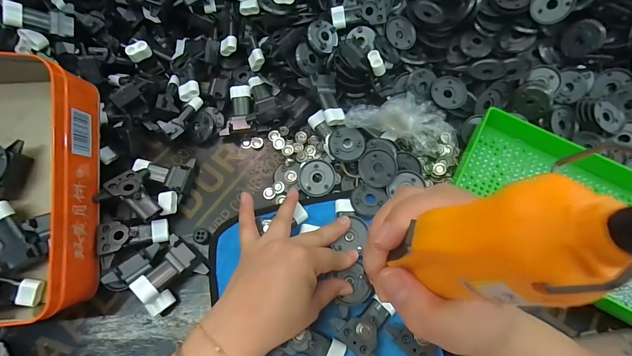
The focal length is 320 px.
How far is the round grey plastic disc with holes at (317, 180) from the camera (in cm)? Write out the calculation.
Opposite edges: (298, 177), (337, 177)
Actual span ≈ 4.5 cm
Span in pixels = 337 − 298 = 39 px
Depth = focal length × actual span / span in pixels = 320 × 4.5 / 39 = 36.9 cm
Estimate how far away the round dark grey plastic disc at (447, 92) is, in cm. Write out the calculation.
Opposite edges: (430, 92), (467, 92)
Actual span ≈ 4.5 cm
Span in pixels = 467 − 430 = 37 px
Depth = focal length × actual span / span in pixels = 320 × 4.5 / 37 = 38.9 cm
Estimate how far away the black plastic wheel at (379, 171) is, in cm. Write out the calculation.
Opposite edges: (357, 168), (397, 168)
Actual span ≈ 4.4 cm
Span in pixels = 397 − 357 = 40 px
Depth = focal length × actual span / span in pixels = 320 × 4.4 / 40 = 35.2 cm
